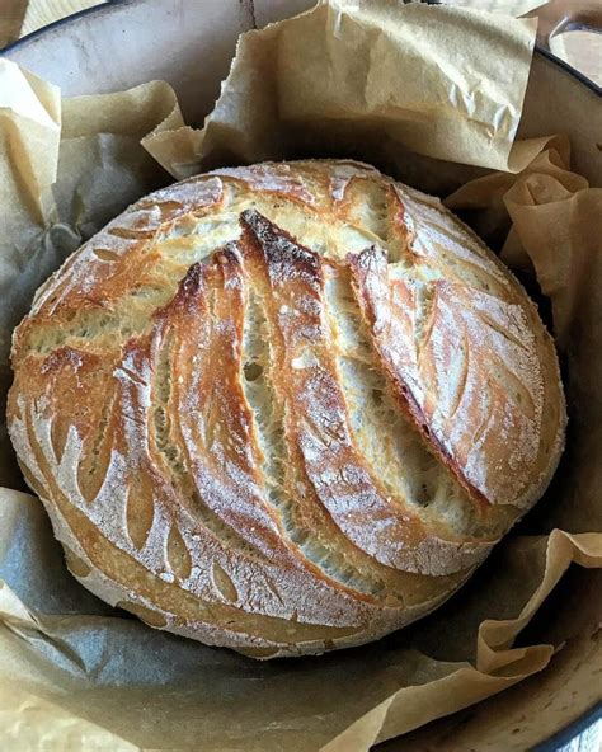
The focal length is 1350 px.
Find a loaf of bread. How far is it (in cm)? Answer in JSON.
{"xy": [282, 408], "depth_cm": 51.8}
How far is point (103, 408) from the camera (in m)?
0.531
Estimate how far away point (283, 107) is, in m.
0.610
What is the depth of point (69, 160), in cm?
61.0
